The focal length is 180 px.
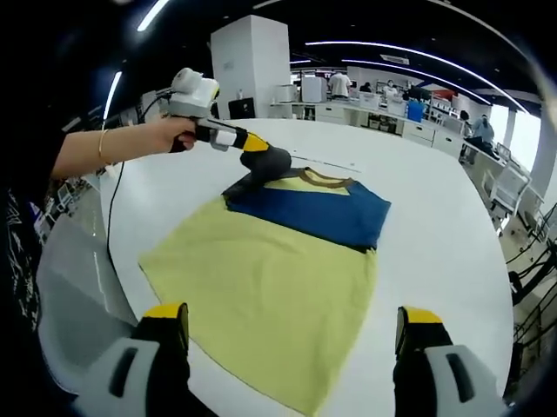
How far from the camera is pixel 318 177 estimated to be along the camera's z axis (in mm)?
433

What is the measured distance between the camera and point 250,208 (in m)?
0.352

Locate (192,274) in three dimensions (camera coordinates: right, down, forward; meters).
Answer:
(-0.145, 0.080, 0.243)

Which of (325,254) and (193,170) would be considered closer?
(325,254)

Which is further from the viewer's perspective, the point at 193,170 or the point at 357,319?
the point at 193,170

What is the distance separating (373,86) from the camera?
4451 mm

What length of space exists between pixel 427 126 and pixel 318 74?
4148mm

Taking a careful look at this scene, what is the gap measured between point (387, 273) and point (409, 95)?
6.078m

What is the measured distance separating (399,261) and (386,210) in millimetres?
120

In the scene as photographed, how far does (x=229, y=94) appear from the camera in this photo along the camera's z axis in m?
2.442

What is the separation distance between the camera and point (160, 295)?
210 mm

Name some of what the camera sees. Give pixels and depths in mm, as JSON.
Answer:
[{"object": "white counter", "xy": [435, 227], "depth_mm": 287}, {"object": "grey sleeve", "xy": [260, 163], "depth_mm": 308}]

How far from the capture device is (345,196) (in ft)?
1.203

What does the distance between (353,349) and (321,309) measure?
2.53 inches

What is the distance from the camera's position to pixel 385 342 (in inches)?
6.10

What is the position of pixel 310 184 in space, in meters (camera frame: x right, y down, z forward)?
(0.050, -0.085, 0.410)

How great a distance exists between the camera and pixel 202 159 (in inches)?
24.27

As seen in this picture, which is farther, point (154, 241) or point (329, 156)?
point (329, 156)
